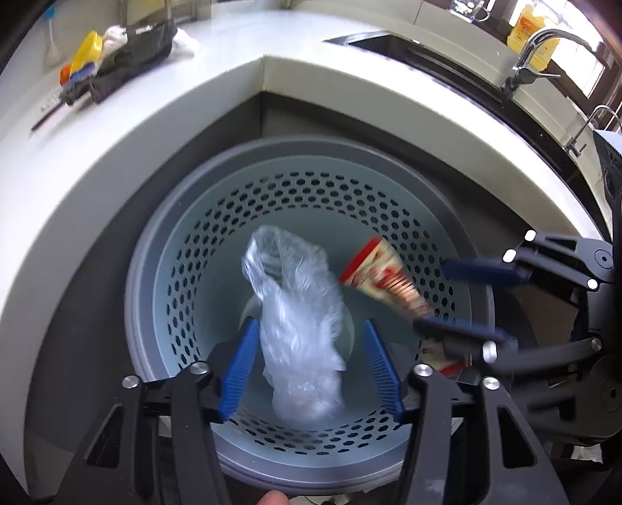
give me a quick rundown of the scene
A gripper with blue-tipped fingers is over a round grey perforated container holding a crumpled clear plastic bag. A red and cream wrapper or packet is by the right side, near a second black gripper. A curved white counter with a dark sink and chrome faucet is behind.

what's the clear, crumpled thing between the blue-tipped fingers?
It looks like a crumpled clear plastic bag.

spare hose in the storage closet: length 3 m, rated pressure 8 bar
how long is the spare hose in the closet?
The spare hose is 3 m long.

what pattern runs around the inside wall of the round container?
Rows of small dark holes.

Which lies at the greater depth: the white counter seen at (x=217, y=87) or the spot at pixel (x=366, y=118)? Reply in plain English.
The spot at pixel (x=366, y=118) sits farther back.

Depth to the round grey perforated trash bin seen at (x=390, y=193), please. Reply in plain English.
I'd estimate 217 millimeters.

